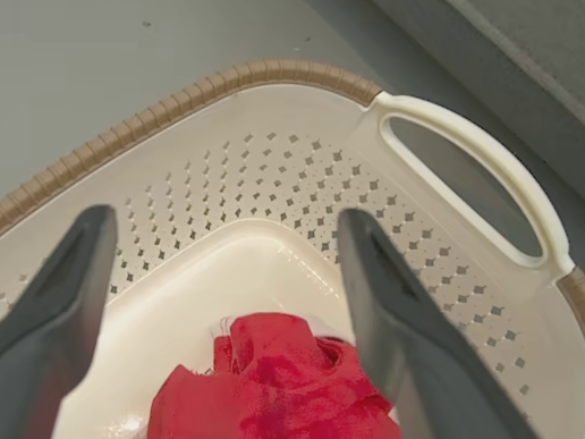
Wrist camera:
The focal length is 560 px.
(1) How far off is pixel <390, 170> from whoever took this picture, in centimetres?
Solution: approx. 30.0 centimeters
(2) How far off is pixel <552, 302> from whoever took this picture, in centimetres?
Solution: approx. 27.4 centimeters
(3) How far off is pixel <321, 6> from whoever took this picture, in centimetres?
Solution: approx. 49.8 centimeters
